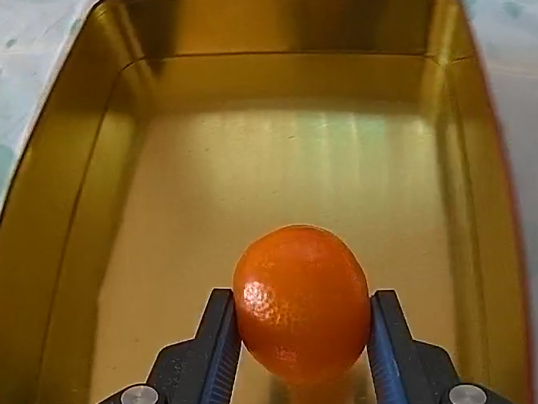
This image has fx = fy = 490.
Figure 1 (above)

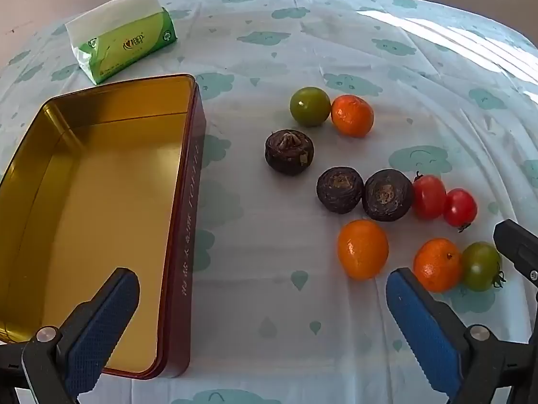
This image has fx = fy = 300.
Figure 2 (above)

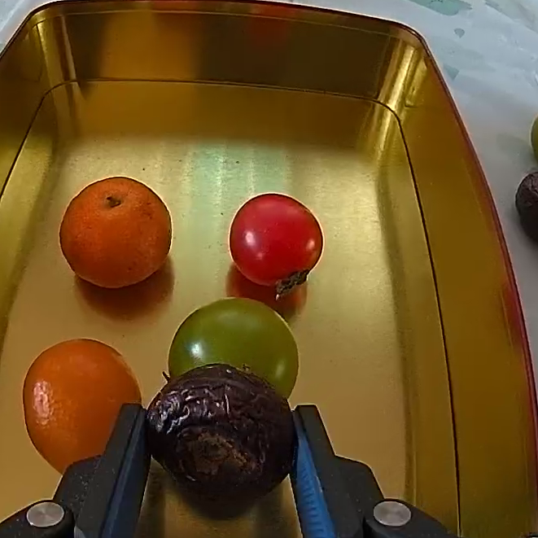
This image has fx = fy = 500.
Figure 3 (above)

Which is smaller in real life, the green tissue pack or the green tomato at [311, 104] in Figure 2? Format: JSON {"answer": "green tomato"}
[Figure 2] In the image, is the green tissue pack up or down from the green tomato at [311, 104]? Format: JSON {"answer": "up"}
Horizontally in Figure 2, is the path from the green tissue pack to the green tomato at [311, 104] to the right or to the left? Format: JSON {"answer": "right"}
